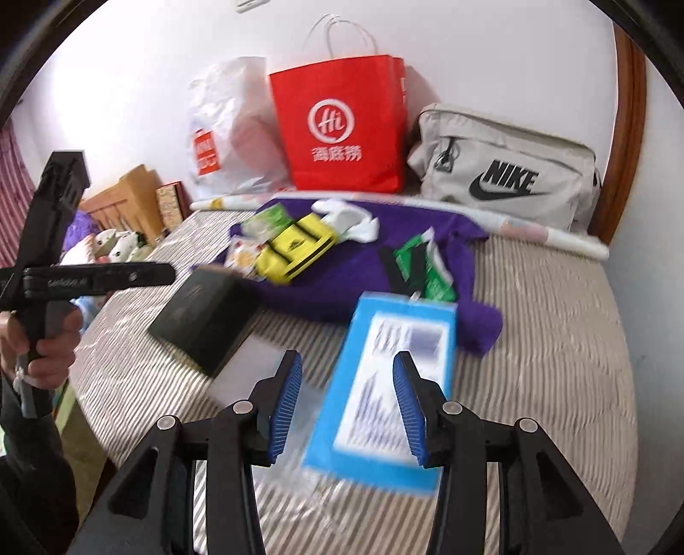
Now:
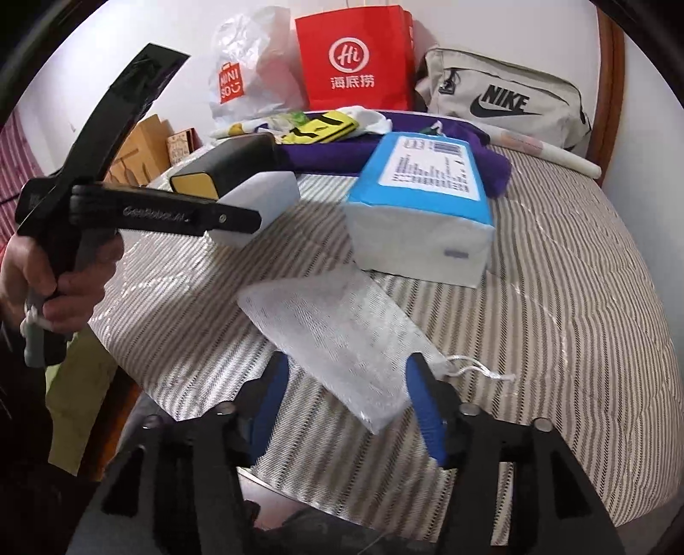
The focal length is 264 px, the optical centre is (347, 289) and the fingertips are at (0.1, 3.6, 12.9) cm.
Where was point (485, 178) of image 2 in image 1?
[469, 343]
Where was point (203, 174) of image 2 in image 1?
[176, 345]
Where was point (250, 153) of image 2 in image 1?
[218, 308]
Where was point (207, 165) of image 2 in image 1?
[178, 332]
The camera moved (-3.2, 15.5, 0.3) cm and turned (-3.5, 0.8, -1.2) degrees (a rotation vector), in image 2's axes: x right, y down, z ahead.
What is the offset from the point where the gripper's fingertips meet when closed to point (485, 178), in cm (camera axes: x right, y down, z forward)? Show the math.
In image 1: (469, 343)
Lens distortion: too large to triangulate
Depth by eye ≈ 23.5 cm
Right of the camera ≈ 14.7 cm
Down from the camera ≈ -11.9 cm
From the fingertips = (right, down, depth) − fingertips = (14.7, -11.9, 23.5) − (0.1, 3.6, 12.9) = (14.6, -15.5, 10.6) cm
Would the fingertips close on that exact spot? no
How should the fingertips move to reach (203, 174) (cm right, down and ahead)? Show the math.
In image 1: (176, 345)
Lens distortion: too large to triangulate
Depth by eye ≈ 21.4 cm
Right of the camera ≈ -14.2 cm
Down from the camera ≈ -11.4 cm
From the fingertips = (right, down, depth) − fingertips = (-14.2, -11.4, 21.4) − (0.1, 3.6, 12.9) = (-14.3, -15.0, 8.5) cm
Would the fingertips close on that exact spot? no
